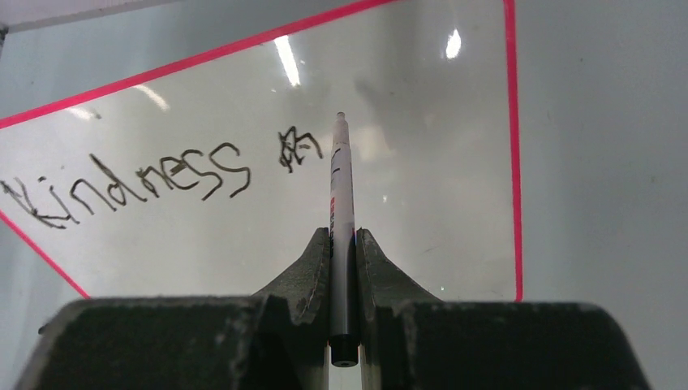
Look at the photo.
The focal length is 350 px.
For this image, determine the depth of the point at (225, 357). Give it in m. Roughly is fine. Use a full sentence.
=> Looking through the camera, the point at (225, 357) is about 0.03 meters away.
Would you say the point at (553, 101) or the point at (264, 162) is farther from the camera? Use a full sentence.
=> In terms of distance to the camera, between the point at (553, 101) and the point at (264, 162) the larger belongs to the point at (553, 101).
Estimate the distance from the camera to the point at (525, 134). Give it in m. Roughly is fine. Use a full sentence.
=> From where the picture was taken, the point at (525, 134) is about 0.39 meters away.
